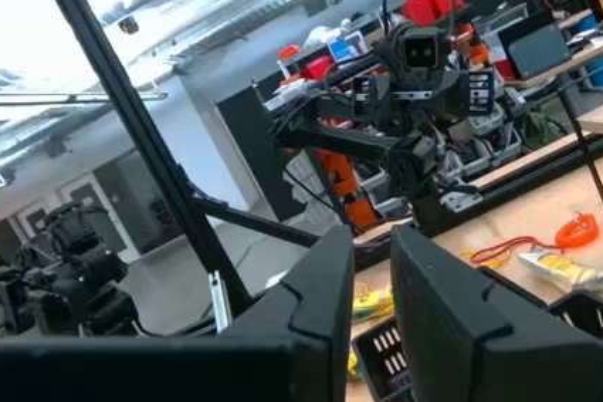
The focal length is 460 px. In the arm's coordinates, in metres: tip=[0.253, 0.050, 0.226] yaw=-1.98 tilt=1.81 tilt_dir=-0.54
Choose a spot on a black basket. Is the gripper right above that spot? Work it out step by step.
Black basket: at (585, 310)
Going straight down, the gripper lands: below the picture
Offset right in the picture ≈ 0.110 m
Offset up in the picture ≈ 0.224 m
Picture right, in the arm's axes = (cos(yaw), sin(yaw)) = (cos(-1.98), sin(-1.98)) = (-0.398, -0.917)
Picture up, in the arm's axes = (-sin(yaw), cos(yaw)) = (0.917, -0.398)
Move = offset right × picture right + offset up × picture up = 0.110 × (-0.398, -0.917) + 0.224 × (0.917, -0.398) = (0.162, -0.190) m
Goal = tip + move = (0.253, 0.050) + (0.162, -0.190) = (0.415, -0.140) m
Distance to move = √(0.162² + (-0.190)²) = 0.250 m
Lined up (within 0.02 m)? 0.250 ≥ 0.02, so no
